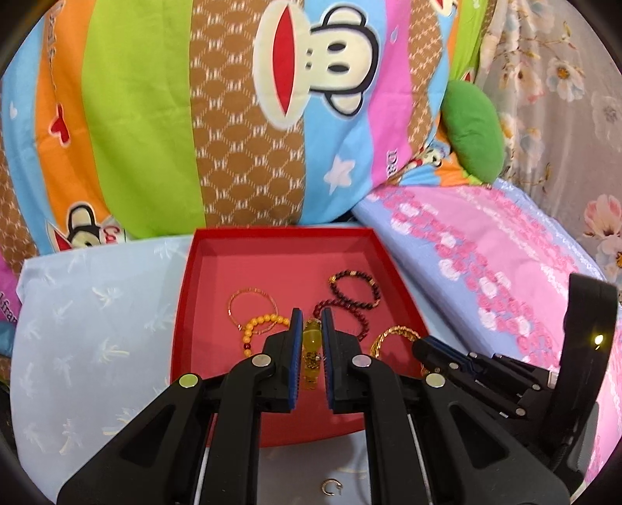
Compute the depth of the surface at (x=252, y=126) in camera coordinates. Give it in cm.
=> 25.2 centimeters
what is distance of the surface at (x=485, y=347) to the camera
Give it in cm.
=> 21.9 centimeters
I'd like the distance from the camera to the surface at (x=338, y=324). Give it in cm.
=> 26.3 centimeters
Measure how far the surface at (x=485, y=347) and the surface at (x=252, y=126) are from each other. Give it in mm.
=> 391 millimeters
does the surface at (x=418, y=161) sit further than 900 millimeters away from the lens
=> No
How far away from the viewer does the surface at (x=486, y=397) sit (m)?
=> 0.082 meters
